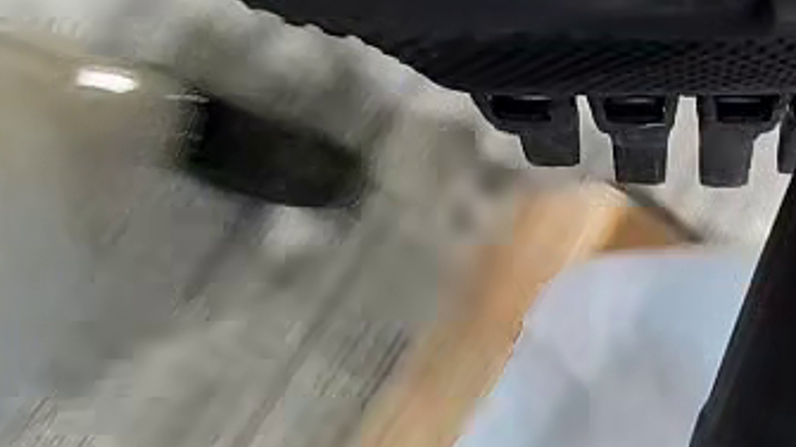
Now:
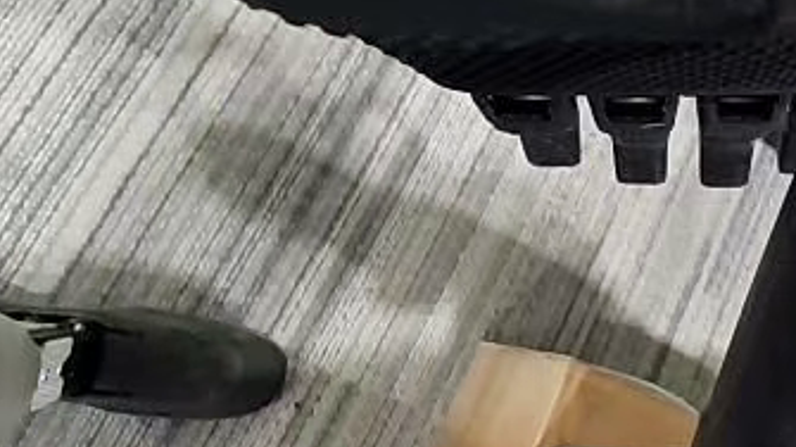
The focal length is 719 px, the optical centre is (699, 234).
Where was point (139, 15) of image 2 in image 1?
out of view
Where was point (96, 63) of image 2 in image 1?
out of view
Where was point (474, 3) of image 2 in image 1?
on the gripper
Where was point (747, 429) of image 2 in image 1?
on the gripper
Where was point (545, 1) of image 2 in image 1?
on the gripper
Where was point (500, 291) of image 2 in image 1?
hidden
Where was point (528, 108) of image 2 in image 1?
on the gripper
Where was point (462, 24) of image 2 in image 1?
on the gripper
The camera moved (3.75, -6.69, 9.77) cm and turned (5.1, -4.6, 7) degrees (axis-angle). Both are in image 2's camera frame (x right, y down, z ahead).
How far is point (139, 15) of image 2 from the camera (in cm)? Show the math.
Match in image 1: out of view, so can't triangulate
Depth by eye ≈ 48.1 cm
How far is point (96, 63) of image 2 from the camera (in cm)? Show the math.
Match in image 1: out of view, so can't triangulate
Depth by eye ≈ 47.0 cm
